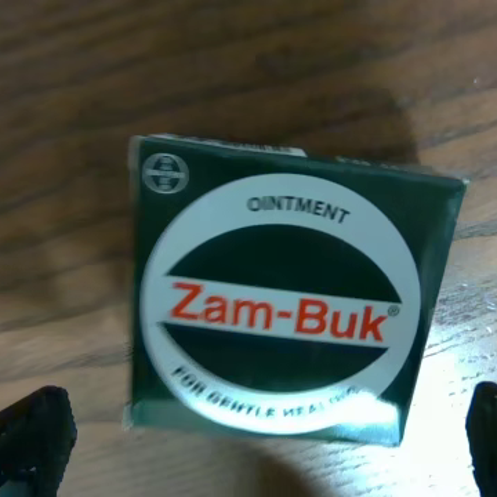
How far does the hand need to go straight ahead to be even with the small green box at (x=293, y=242) (mm)? Answer: Roughly 7 millimetres.
Sideways distance, fingertips to the small green box at (x=293, y=242) (mm)? Answer: 7 millimetres to the right.
I want to point straight at the small green box at (x=293, y=242). In my camera view, up or down? Answer: Up.
